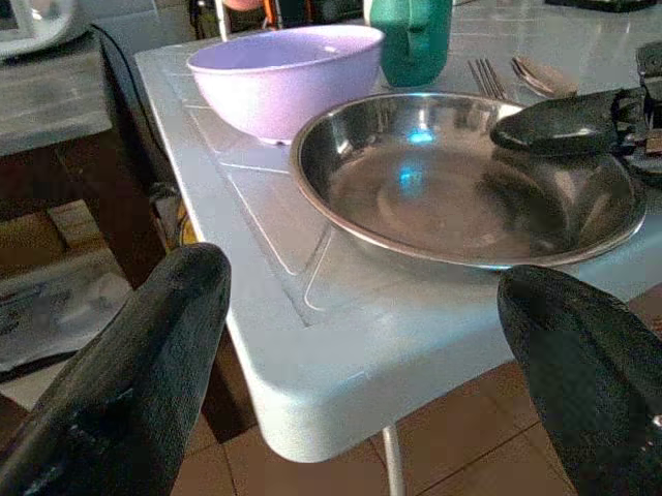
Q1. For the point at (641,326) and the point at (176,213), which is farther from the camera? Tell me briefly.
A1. The point at (176,213), by depth.

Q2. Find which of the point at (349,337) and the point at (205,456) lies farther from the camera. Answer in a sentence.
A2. I'd go with the point at (205,456).

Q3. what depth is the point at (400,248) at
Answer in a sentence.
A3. It's roughly 15.4 cm from the lens.

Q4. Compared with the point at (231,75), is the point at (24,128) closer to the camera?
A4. Nope

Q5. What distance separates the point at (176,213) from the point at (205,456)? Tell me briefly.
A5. Around 52.7 cm.

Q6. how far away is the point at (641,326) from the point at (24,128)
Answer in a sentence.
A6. I get 51.4 cm.

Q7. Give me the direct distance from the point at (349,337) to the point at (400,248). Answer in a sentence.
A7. The distance is about 3.9 cm.

